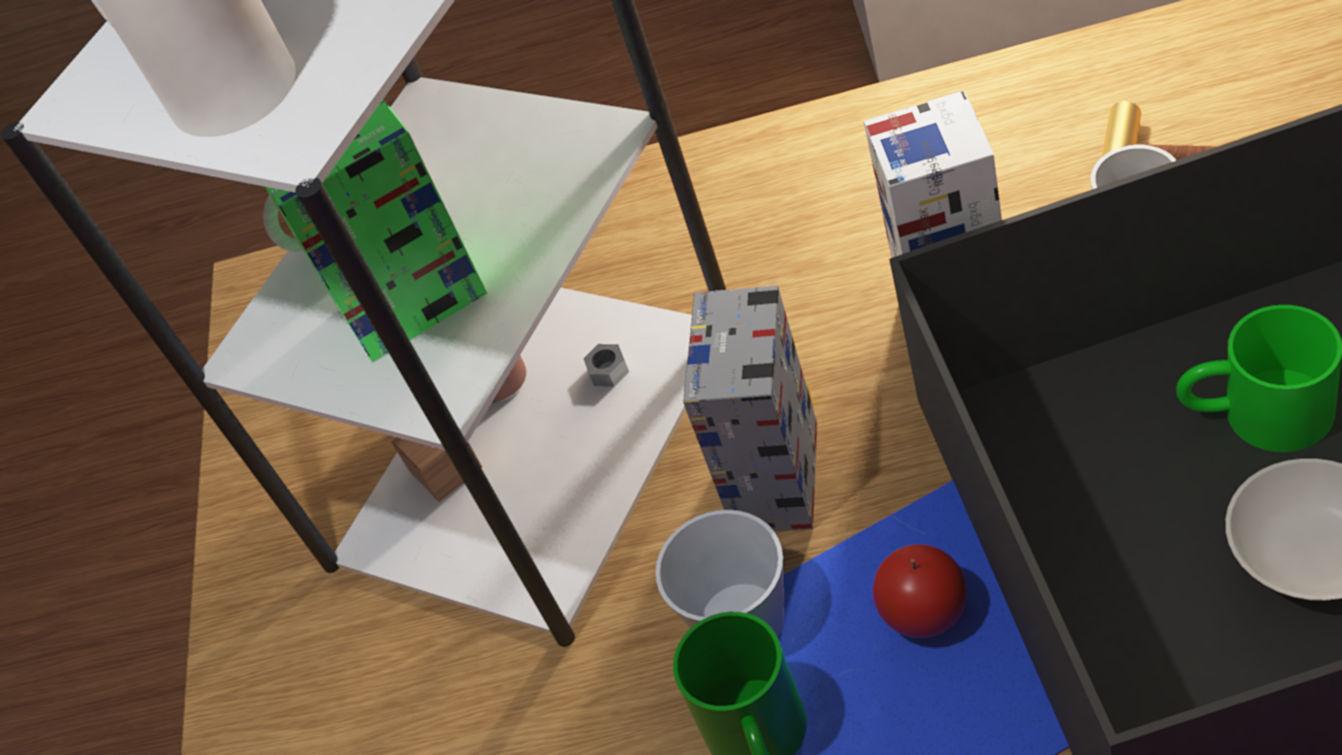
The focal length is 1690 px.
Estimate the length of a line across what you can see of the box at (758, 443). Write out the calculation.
Actual size ≈ 19.4 cm
Edge pixels: (715, 291), (783, 530)
Size in pixels = √((783 - 715)² + (530 - 291)²) = 248 px
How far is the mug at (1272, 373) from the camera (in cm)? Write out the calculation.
Actual size ≈ 10.2 cm
Edge pixels: (1237, 434), (1309, 309)
Size in pixels = √((1309 - 1237)² + (434 - 309)²) = 144 px
Distance = focal length × actual size / size in pixels = 1690 × 10.2 / 144 = 119.7 cm
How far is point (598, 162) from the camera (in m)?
1.221
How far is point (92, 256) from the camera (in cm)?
107.4
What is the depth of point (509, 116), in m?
1.276
